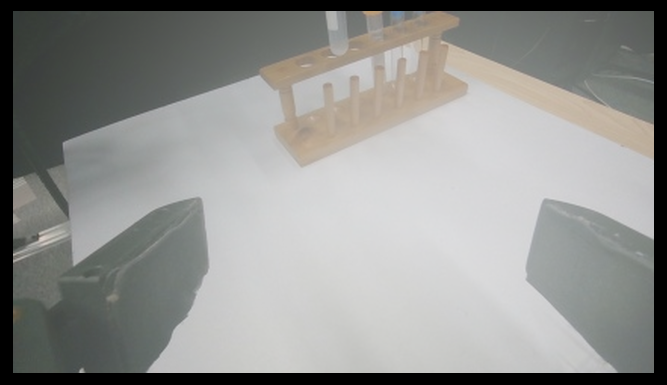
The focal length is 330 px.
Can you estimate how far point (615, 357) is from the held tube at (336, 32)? 11.8 inches.
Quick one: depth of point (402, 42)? 14.0 inches.
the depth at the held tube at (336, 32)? 11.8 inches.
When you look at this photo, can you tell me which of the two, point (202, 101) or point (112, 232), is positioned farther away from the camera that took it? Point (202, 101).
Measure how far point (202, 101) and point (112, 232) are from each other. 8.8 inches.
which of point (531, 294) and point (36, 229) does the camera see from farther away Point (36, 229).
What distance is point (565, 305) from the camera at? 3.1 inches.
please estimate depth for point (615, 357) 2.6 inches.
